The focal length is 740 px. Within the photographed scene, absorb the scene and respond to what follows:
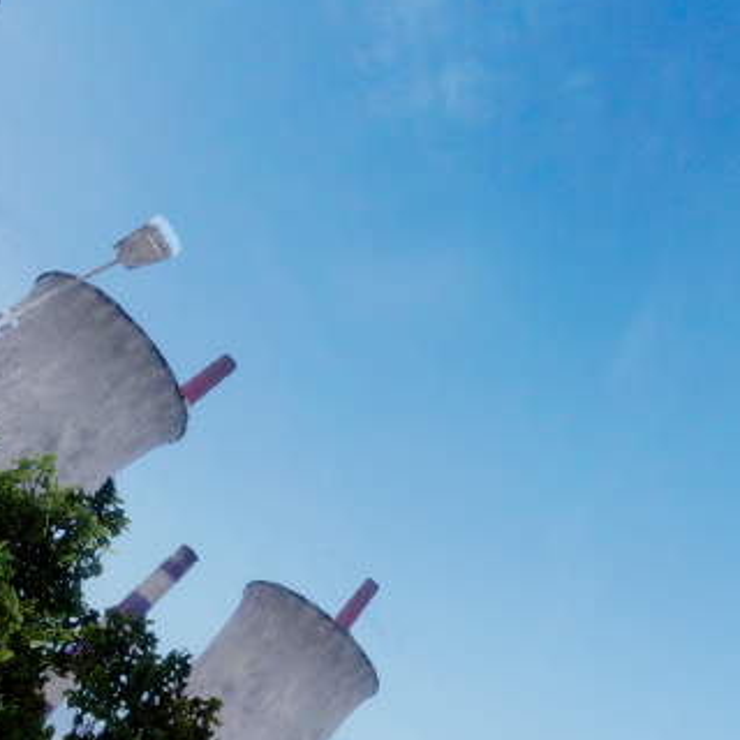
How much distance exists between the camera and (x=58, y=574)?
1490 centimetres

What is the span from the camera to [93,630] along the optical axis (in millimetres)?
17363

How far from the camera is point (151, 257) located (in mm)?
9452

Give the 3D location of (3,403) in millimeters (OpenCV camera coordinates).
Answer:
(-35611, 3495, 75770)

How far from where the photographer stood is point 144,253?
9445 millimetres

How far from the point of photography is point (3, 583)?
46.6 feet

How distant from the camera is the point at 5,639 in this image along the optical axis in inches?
547

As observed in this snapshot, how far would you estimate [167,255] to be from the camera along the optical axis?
937 cm

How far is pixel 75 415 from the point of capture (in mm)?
79678

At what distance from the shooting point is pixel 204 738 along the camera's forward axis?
16.8m
